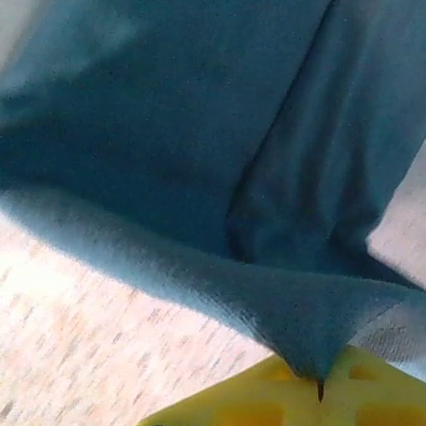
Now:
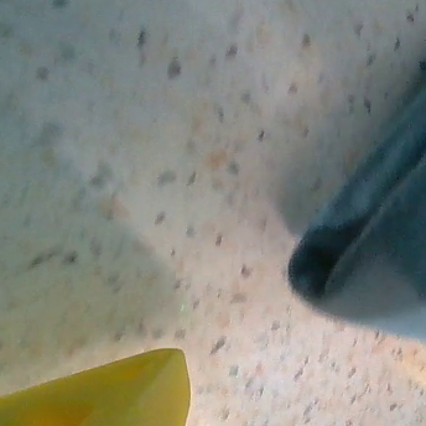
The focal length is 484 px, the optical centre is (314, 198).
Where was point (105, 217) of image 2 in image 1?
out of view
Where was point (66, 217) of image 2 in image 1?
out of view
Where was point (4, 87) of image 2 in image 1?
out of view
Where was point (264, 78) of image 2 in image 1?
out of view
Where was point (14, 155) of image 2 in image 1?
out of view
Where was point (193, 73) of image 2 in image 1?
out of view
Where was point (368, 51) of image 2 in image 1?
out of view
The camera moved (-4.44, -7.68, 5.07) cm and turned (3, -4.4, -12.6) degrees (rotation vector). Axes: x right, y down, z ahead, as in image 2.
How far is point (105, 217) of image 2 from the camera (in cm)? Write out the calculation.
In image 1: out of view, so can't triangulate
Estimated depth ~ 8.0 cm
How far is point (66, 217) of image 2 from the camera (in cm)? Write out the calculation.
In image 1: out of view, so can't triangulate
Estimated depth ~ 7.6 cm
